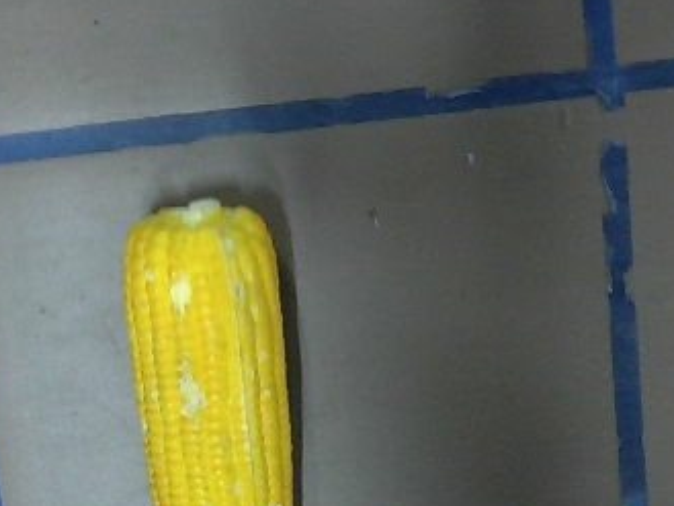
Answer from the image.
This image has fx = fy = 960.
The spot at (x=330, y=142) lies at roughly 32.5 cm from the camera.
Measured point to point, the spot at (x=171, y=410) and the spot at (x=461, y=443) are 11.3 cm apart.
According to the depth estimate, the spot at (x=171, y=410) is 29.4 cm from the camera.
